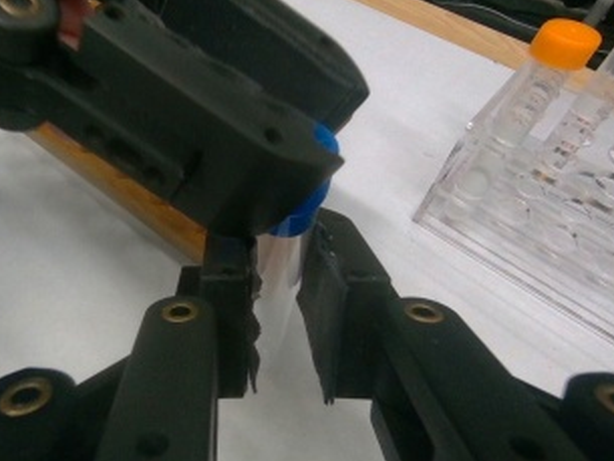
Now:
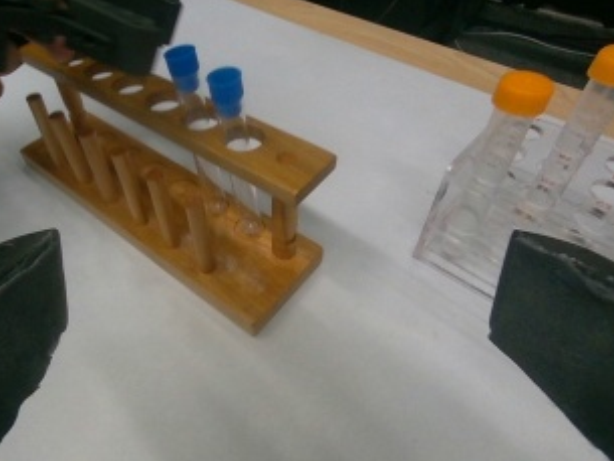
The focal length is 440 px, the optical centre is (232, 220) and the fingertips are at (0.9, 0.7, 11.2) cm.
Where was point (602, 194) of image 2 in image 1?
out of view
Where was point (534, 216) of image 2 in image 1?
[553, 178]
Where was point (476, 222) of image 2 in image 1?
[486, 185]
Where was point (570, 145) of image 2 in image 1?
[589, 109]
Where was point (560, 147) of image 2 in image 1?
[578, 110]
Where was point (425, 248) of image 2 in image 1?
[426, 212]
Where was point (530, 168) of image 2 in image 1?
[540, 132]
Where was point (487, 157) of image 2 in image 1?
[508, 115]
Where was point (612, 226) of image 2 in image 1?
out of view
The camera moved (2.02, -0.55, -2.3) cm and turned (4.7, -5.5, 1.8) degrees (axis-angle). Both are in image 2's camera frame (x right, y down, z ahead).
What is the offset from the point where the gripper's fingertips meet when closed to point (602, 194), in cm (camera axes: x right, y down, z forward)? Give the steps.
In image 1: out of view, so can't triangulate
Depth by eye ≈ 20.9 cm
Right of the camera ≈ 17.8 cm
Down from the camera ≈ -1.3 cm
Offset = (right, down, depth) - fingertips = (17.8, -1.3, 20.9) - (0.9, 0.7, 11.2) = (16.9, -2.0, 9.7) cm
Would the fingertips close on that exact spot? no
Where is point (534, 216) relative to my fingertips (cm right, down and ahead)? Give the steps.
In image 1: (553, 178)
Lens distortion: small
With the camera's turn undone = (553, 178) rotated by (-4.7, 5.5, -1.8) degrees = (620, 201)
Parallax in x = 620 - 534 = 86 px
Pixels from centre = 620 - 232 = 388 px
Depth = (focal length × move right - pixels from centre × move ahead) / parallax = (440 × 2.02 - 388 × (-2.3)) / 86 = (888.8 - (-892.4)) / 86 = 1781.2 / 86 = 20.7 cm
Right of the camera ≈ 14.4 cm
Down from the camera ≈ -0.2 cm
Offset = (right, down, depth) - fingertips = (14.4, -0.2, 20.7) - (0.9, 0.7, 11.2) = (13.5, -0.9, 9.5) cm
Would the fingertips close on that exact spot? no
